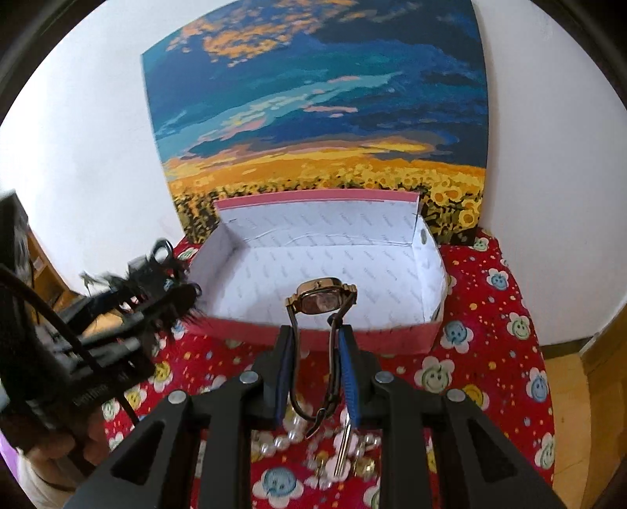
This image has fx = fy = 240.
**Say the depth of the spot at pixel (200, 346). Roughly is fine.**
0.24 meters

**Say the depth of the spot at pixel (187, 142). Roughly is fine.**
0.29 meters

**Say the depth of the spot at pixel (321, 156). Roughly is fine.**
0.28 meters

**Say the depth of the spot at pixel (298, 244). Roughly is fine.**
0.35 meters

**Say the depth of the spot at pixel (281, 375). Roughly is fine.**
0.08 meters

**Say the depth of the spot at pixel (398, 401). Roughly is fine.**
0.06 meters

